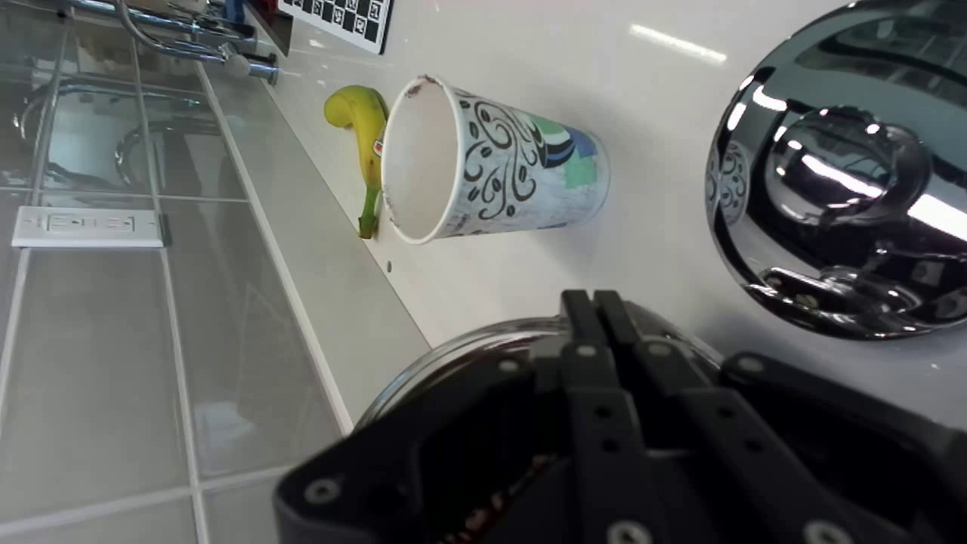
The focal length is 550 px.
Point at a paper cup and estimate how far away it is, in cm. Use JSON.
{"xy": [492, 171], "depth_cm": 27.3}
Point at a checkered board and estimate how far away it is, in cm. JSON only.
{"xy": [360, 32], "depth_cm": 61.6}
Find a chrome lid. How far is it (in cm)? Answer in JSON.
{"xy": [837, 168], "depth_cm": 21.9}
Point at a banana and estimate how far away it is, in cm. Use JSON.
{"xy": [353, 108], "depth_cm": 60.4}
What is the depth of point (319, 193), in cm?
75.6
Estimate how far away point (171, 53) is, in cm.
93.7
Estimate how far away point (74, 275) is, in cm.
49.4
